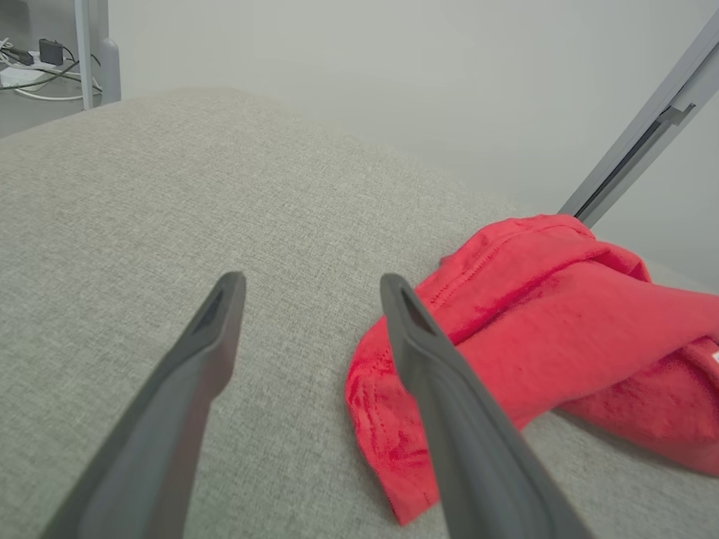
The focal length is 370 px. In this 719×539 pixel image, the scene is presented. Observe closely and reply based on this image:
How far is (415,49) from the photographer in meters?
0.614

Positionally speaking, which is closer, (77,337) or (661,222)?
(77,337)

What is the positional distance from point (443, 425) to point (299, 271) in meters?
0.146

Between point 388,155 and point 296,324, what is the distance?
271 millimetres

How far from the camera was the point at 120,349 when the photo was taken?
0.470 ft

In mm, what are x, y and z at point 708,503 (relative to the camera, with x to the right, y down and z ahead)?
(167, 112, 183)

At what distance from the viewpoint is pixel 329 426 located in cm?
15.0

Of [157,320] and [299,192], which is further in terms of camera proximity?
[299,192]

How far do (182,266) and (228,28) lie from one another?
68.7 centimetres

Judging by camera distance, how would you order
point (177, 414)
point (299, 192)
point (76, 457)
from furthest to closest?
point (299, 192) > point (76, 457) > point (177, 414)

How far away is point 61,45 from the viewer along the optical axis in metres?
1.052

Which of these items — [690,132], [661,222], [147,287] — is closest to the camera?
[147,287]

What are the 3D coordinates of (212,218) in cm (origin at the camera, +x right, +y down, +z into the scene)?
(-8.8, -3.0, 21.4)

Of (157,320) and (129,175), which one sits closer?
(157,320)

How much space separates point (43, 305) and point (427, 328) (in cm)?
16.2

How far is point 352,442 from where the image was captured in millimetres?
149

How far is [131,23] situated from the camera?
2.334 ft

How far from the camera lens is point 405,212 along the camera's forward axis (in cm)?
29.5

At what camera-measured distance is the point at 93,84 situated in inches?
33.23

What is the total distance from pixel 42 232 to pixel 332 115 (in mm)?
623

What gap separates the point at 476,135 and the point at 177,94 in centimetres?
50.7

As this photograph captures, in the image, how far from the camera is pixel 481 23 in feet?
1.881

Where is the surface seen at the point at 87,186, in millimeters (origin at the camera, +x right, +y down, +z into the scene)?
(-164, -50, 206)
